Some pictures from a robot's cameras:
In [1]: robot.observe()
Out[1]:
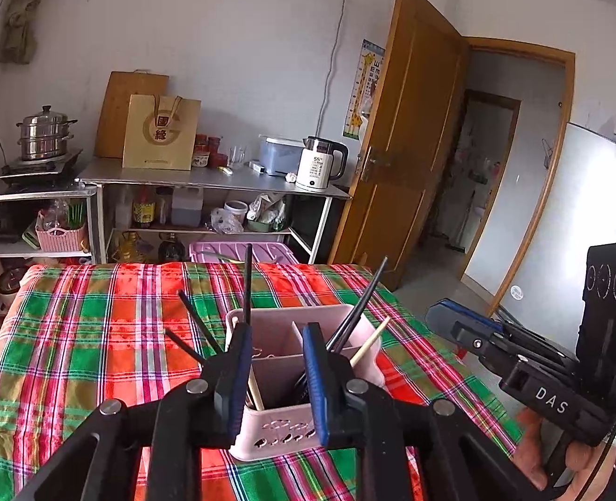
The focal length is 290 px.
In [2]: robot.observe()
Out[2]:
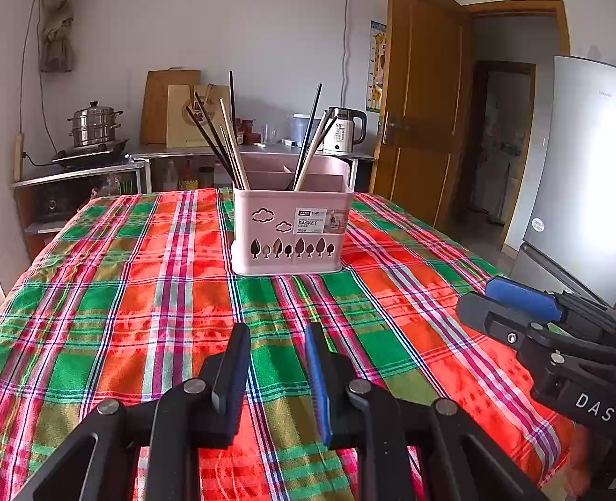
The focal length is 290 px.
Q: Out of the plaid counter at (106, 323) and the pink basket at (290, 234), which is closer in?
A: the plaid counter
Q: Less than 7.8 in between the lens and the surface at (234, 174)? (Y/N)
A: N
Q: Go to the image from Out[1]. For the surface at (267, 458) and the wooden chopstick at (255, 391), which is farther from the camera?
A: the surface at (267, 458)
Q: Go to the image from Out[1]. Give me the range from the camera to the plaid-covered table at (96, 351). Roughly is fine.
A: 11 in
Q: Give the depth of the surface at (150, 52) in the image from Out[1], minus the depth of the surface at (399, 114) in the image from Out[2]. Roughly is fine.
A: -15 in
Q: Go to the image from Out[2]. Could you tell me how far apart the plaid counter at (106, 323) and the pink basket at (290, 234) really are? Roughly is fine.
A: 9 in
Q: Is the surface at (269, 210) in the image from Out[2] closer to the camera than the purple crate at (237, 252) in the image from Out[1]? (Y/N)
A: Y
